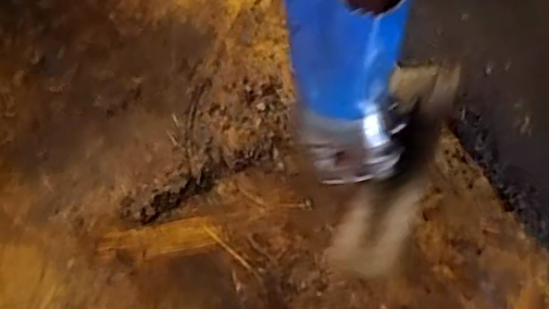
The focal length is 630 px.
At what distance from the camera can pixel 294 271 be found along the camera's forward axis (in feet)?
1.886

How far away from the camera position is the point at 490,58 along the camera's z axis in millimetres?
650

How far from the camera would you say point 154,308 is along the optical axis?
0.566 m

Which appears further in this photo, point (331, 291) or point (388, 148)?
point (331, 291)

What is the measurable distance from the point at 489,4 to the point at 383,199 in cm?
26.2

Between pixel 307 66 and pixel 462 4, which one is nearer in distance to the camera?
pixel 307 66

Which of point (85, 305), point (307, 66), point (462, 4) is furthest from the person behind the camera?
point (462, 4)

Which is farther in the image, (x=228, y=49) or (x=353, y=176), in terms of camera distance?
(x=228, y=49)

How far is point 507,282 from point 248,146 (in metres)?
0.264

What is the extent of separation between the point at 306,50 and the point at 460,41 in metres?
0.277

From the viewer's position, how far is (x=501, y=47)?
0.653 m

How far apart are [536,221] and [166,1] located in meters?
0.414

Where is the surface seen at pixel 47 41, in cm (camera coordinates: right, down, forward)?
(-22.7, -11.3, 62.9)

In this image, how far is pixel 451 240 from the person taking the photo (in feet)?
1.900

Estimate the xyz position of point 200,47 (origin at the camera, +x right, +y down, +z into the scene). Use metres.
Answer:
(-0.073, -0.106, 0.622)

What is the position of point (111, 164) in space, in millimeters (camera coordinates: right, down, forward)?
(-153, 9, 596)

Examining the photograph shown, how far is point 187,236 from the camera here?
580 mm

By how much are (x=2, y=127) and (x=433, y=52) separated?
434 millimetres

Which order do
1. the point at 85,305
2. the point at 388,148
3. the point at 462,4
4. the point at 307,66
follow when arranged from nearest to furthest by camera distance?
1. the point at 307,66
2. the point at 388,148
3. the point at 85,305
4. the point at 462,4

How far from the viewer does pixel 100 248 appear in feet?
1.898

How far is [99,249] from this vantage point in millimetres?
579

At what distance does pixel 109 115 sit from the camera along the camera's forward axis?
610mm

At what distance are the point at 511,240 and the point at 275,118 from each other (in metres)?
0.243
